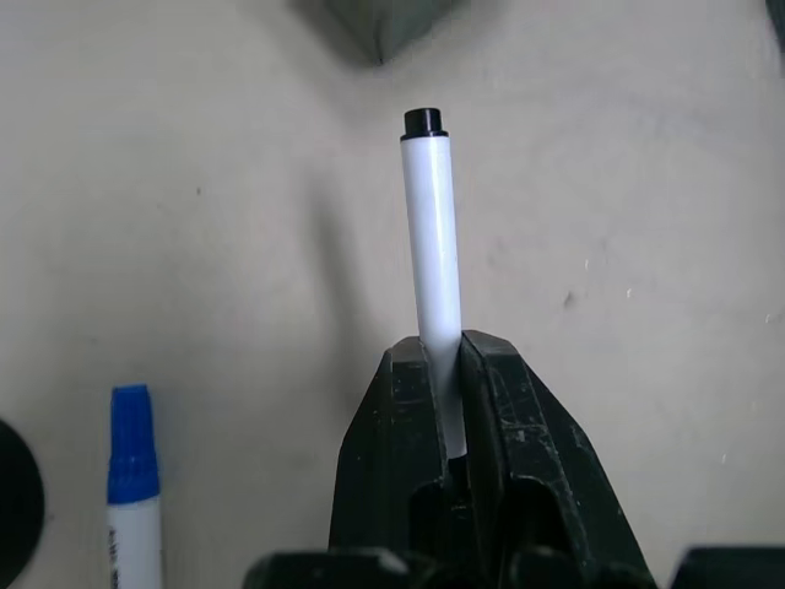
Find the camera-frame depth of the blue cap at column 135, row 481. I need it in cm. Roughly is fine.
approx. 13 cm
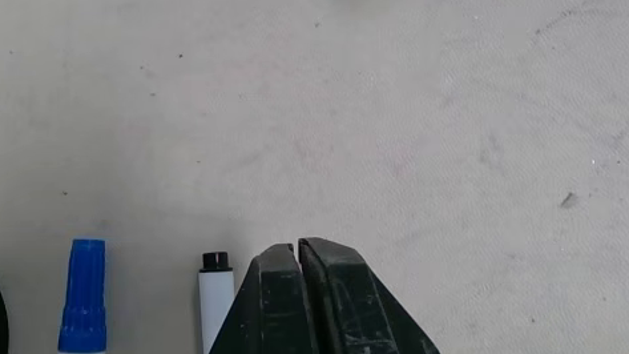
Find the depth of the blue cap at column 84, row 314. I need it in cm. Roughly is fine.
approx. 13 cm
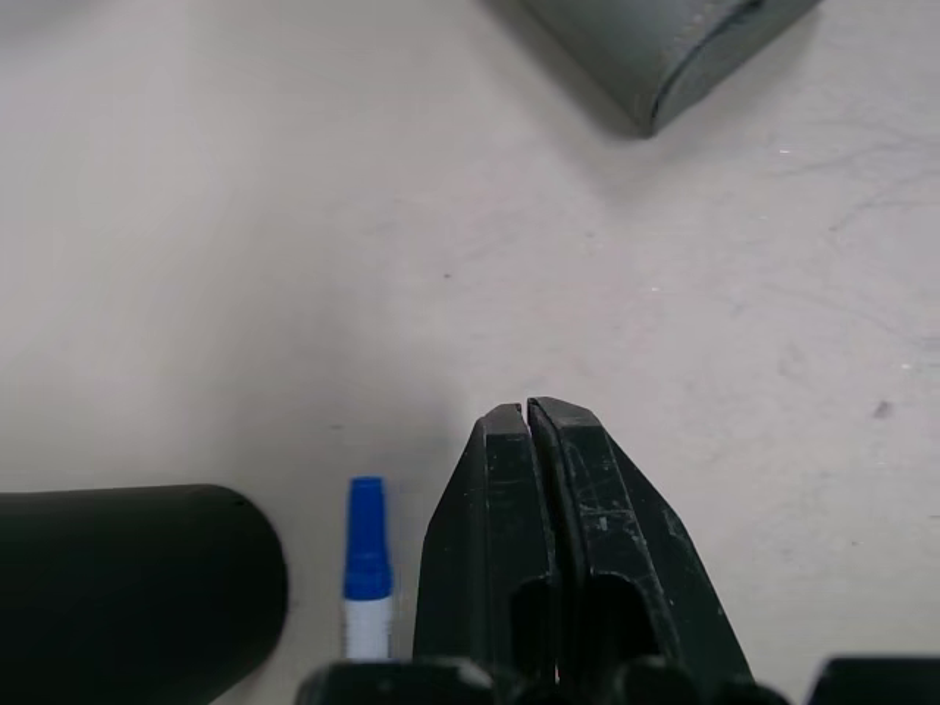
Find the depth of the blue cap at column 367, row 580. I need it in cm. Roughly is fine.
approx. 14 cm
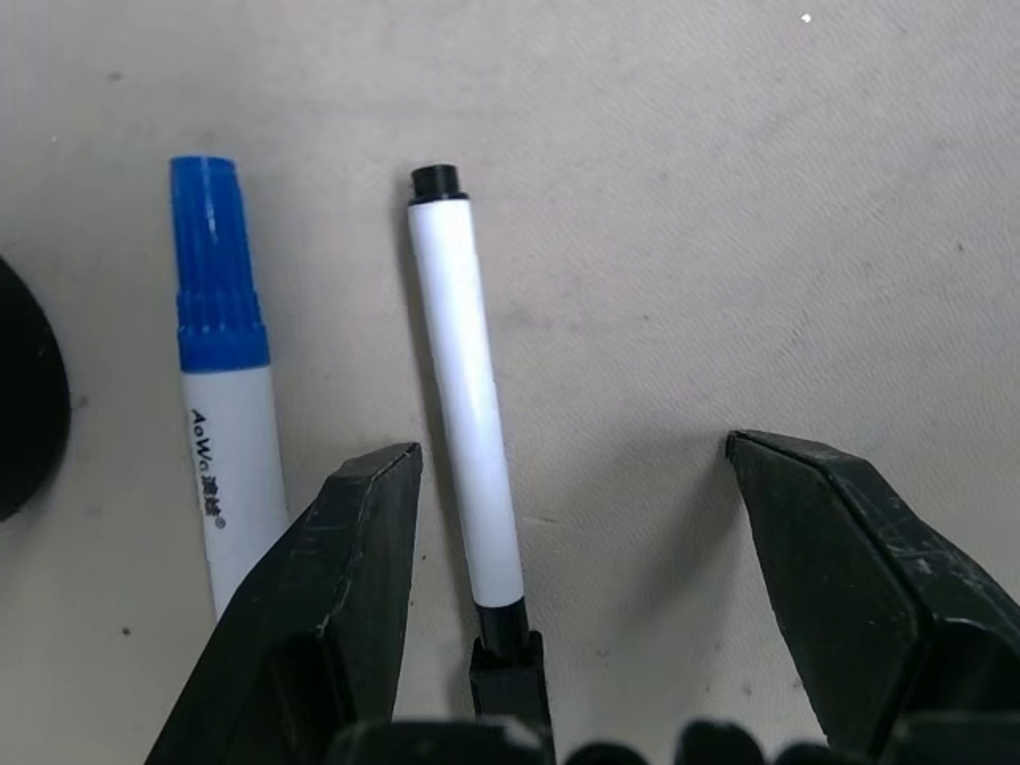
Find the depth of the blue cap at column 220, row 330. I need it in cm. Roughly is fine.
approx. 9 cm
